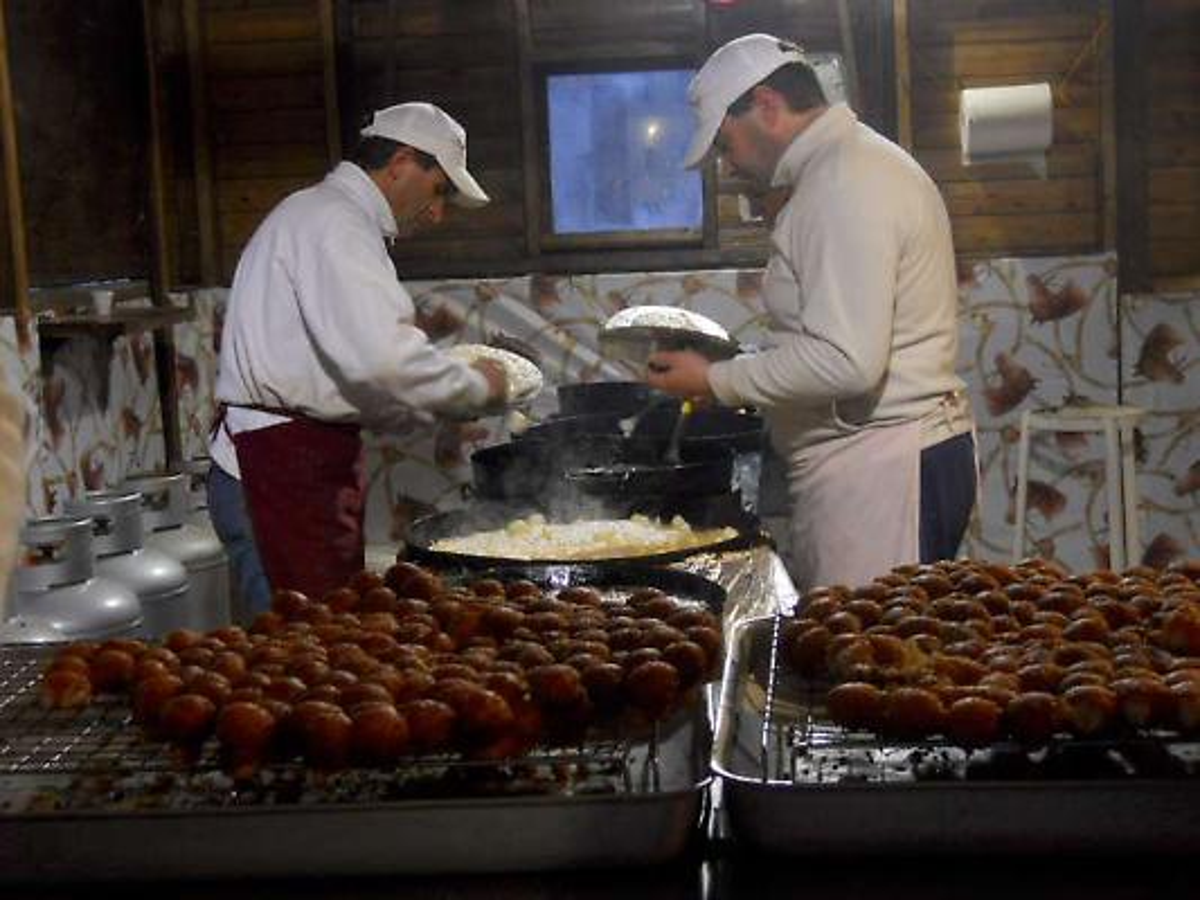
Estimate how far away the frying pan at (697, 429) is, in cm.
444.5
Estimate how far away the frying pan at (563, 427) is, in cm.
459.8
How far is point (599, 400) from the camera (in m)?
5.160
